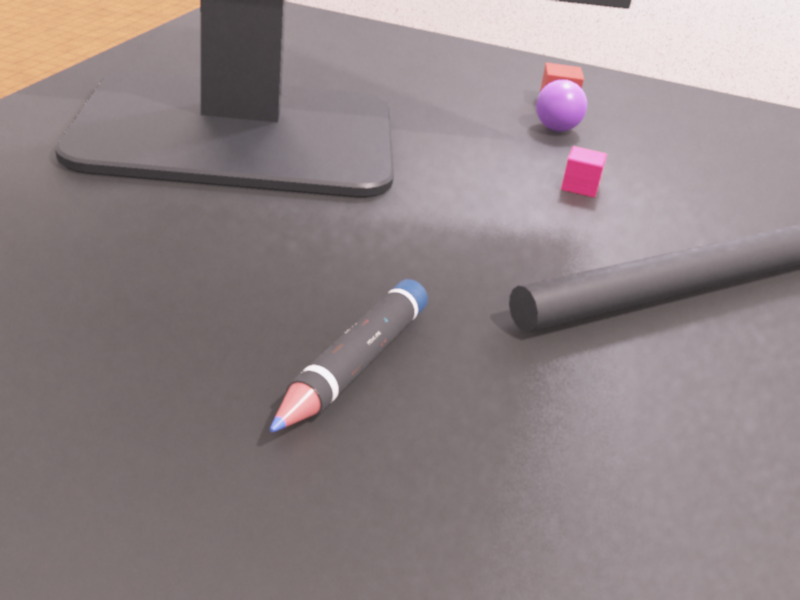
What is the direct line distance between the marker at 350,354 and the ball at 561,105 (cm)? 36.7 cm.
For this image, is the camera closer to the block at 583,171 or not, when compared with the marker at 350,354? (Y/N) N.
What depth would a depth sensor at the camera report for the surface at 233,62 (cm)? 62.9 cm.
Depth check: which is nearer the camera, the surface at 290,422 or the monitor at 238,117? The surface at 290,422.
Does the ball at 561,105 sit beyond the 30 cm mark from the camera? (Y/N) Y.
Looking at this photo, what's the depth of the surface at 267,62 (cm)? 63.0 cm.
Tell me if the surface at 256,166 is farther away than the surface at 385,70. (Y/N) N.
